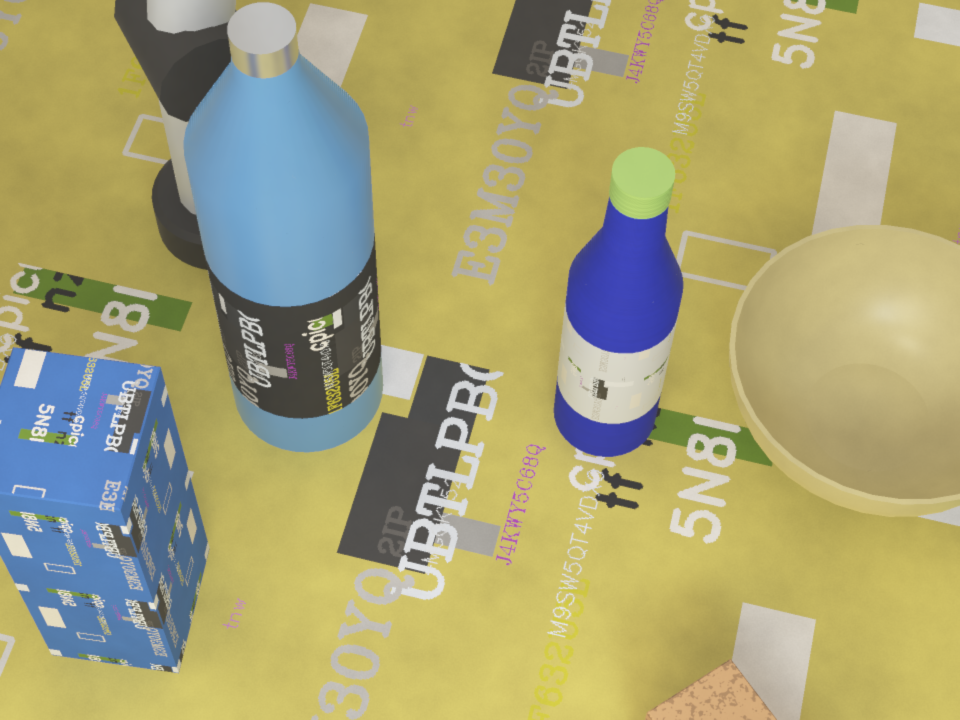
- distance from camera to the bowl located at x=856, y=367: 1034 mm
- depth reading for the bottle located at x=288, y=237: 820 mm
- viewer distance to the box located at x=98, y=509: 765 mm
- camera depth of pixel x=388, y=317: 1051 mm
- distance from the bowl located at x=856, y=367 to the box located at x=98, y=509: 480 mm
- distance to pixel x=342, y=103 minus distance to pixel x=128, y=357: -222 mm
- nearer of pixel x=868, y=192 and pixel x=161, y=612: pixel x=161, y=612
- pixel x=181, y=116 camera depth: 937 mm
